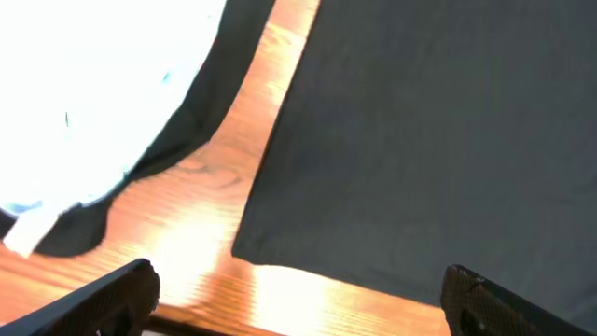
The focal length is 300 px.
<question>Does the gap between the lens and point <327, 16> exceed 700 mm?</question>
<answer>no</answer>
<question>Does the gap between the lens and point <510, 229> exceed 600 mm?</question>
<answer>no</answer>
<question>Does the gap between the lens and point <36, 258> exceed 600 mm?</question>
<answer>no</answer>
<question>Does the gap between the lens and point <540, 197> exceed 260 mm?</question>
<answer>yes</answer>
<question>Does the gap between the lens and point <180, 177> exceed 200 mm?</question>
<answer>yes</answer>
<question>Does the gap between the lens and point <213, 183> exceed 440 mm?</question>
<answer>no</answer>
